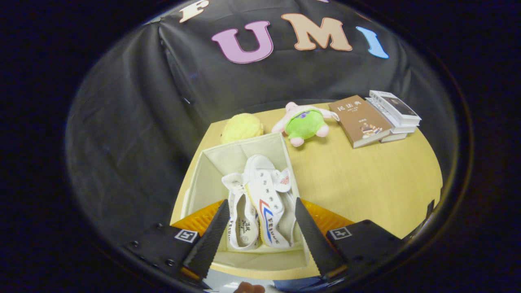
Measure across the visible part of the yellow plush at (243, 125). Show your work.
True span ≈ 14.3 cm
Edges: (222, 130), (260, 122)
Span in pixels = sqrt((260 - 222)^2 + (130 - 122)^2) = 39 px
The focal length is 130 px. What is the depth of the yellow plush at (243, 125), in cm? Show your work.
Depth = focal length * true span / span in pixels = 130 * 14.3 / 39 = 47.7 cm
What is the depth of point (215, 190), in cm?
29.3
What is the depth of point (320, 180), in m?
0.339
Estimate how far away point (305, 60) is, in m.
0.529
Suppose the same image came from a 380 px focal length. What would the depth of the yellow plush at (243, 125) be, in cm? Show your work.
Depth = focal length * true span / span in pixels = 380 * 14.3 / 39 = 139.3 cm
